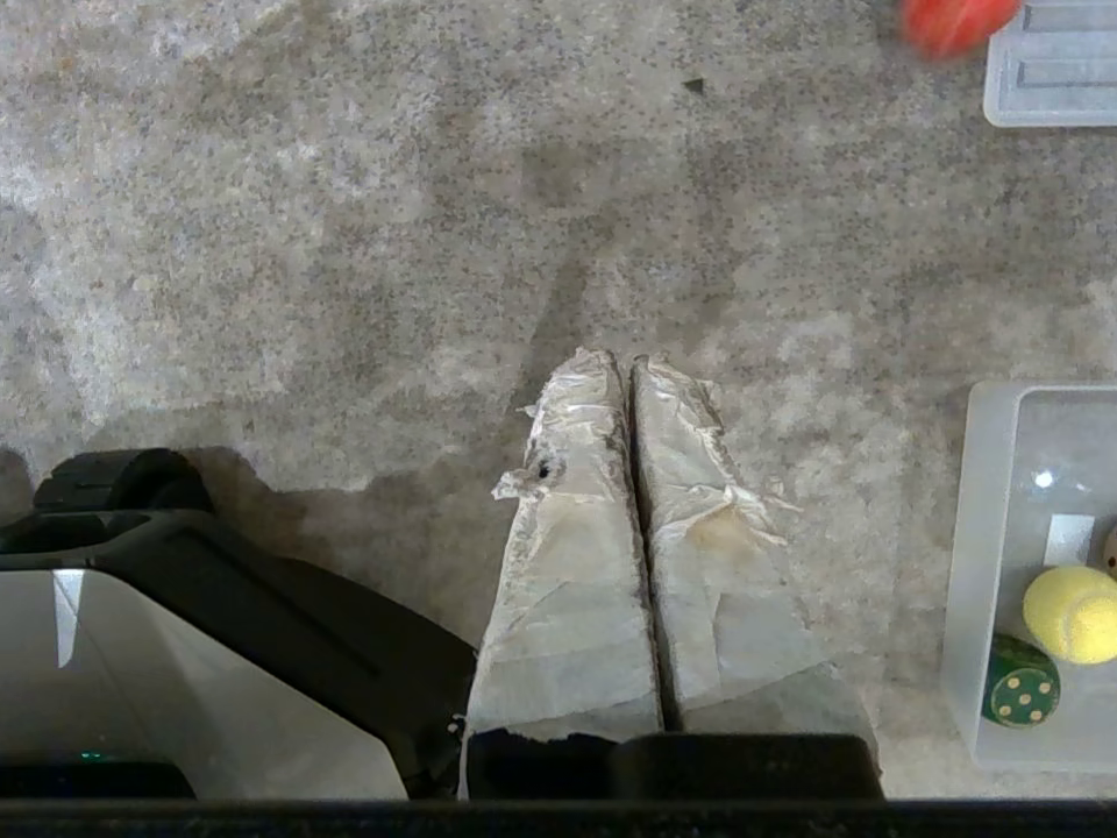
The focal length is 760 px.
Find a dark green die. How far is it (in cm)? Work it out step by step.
Location: (1022, 691)
Edges: (1017, 727), (1029, 643)
Apparent span = sqrt((1029 - 1017)^2 + (727 - 643)^2) = 85 px
True span: about 6.0 cm
Depth = focal length * true span / apparent span = 760 * 6.0 / 85 = 53.6 cm
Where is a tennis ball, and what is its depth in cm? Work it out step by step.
Location: (1080, 613)
Edges: (1079, 565), (1079, 665)
Apparent span = 665 - 565 = 100 px
True span: about 6.9 cm
Depth = focal length * true span / apparent span = 760 * 6.9 / 100 = 52.4 cm
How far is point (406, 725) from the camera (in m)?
0.381
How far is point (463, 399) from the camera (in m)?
0.560
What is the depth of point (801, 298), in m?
0.528
